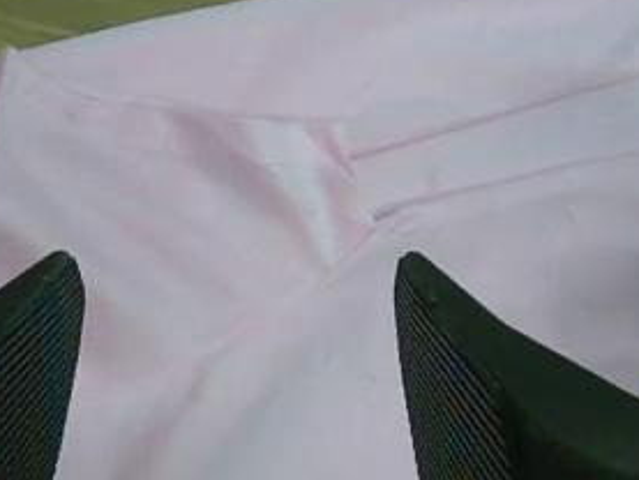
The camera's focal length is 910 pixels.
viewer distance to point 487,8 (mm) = 467
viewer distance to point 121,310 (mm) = 324
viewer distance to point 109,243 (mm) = 324
